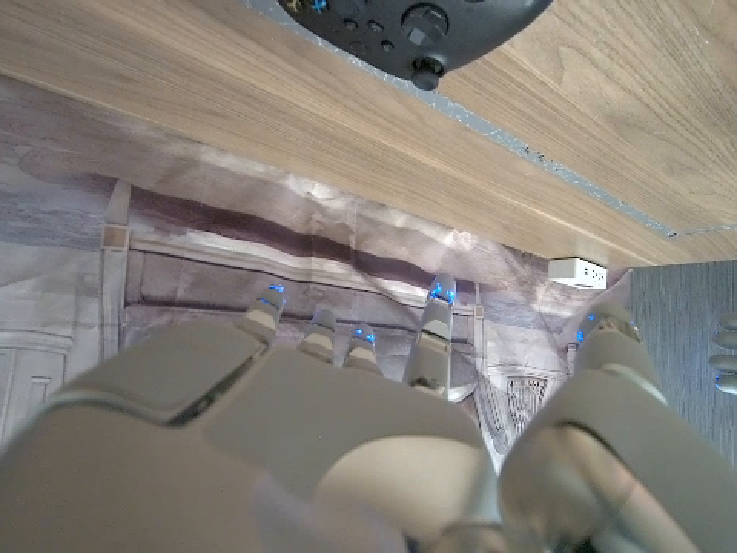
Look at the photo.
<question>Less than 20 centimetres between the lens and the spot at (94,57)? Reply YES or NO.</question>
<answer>NO</answer>
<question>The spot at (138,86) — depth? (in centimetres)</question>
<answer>36.7 centimetres</answer>
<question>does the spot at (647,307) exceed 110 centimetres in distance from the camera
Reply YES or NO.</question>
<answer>YES</answer>
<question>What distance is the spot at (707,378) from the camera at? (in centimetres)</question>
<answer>135.5 centimetres</answer>
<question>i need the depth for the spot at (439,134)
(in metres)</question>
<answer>0.357 metres</answer>
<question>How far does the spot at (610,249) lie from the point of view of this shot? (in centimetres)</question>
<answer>64.4 centimetres</answer>
